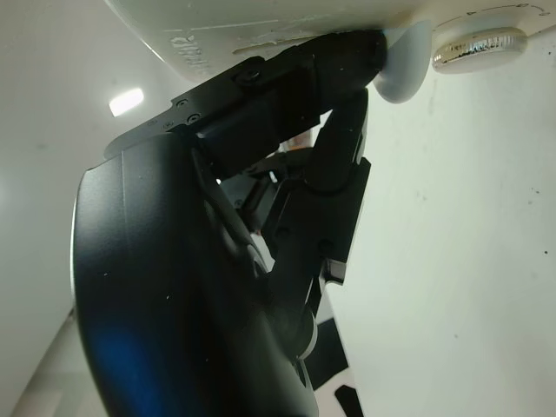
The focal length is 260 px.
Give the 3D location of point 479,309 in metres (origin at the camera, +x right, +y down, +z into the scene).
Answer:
(0.130, 0.067, 0.159)

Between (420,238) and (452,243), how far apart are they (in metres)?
0.031

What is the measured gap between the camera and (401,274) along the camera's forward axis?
23.8 cm

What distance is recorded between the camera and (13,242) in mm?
2458

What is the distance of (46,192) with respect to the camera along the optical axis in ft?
8.503

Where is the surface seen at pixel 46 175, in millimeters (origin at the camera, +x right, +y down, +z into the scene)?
(-2267, -269, 2576)

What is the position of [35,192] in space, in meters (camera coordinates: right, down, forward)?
(-2.350, -0.093, 2.536)

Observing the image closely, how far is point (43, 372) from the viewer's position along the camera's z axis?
8.924 feet

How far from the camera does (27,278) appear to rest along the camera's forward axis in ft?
8.427

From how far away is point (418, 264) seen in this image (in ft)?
0.685

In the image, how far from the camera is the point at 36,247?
2580 mm

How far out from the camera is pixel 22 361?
258.6 centimetres

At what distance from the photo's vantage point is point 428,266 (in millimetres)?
197

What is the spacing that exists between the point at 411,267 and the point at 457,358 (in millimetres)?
70
